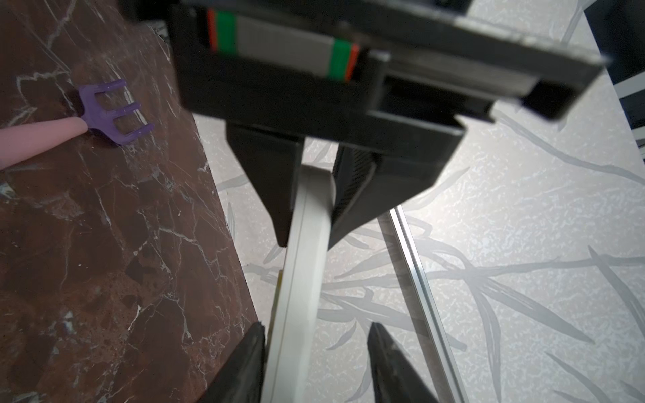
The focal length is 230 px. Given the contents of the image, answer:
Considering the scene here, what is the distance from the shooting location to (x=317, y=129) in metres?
0.054

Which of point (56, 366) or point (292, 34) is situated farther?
point (56, 366)

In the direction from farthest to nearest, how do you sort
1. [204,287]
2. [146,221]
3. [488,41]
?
1. [204,287]
2. [146,221]
3. [488,41]

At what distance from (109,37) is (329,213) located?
19.36 inches

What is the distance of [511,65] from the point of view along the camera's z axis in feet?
0.148

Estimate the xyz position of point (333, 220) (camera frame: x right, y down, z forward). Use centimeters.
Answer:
(0.8, 0.7, 9.3)

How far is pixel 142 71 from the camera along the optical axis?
1.369ft

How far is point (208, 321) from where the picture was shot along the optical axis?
36.5cm

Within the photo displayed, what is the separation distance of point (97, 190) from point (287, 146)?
311 millimetres

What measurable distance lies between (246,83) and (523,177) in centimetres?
71.1

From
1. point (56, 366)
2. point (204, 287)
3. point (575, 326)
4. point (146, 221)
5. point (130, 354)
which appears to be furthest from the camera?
point (575, 326)

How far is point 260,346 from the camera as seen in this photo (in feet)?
0.273

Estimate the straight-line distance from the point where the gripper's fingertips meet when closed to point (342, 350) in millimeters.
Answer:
553

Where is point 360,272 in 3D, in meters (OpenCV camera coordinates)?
(0.114, 0.161, 0.564)

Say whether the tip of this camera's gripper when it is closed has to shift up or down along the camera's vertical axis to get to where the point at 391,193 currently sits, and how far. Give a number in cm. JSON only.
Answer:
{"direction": "up", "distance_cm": 5.3}

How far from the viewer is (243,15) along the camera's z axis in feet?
0.137

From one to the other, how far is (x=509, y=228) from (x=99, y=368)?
2.441 feet

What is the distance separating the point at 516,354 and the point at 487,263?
0.682 feet

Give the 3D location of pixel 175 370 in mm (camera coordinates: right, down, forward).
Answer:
(-171, 193, 279)

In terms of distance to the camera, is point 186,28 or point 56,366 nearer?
point 186,28

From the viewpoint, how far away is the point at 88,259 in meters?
0.226

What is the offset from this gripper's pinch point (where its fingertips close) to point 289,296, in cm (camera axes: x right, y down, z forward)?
(-0.8, -1.9, -1.2)

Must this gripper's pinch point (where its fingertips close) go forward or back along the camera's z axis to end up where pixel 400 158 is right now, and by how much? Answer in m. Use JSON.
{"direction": "back", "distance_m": 0.037}

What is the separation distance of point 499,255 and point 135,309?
2.305 feet

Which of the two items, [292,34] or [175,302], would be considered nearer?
[292,34]

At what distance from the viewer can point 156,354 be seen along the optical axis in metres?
0.262

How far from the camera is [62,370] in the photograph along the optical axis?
0.181 metres
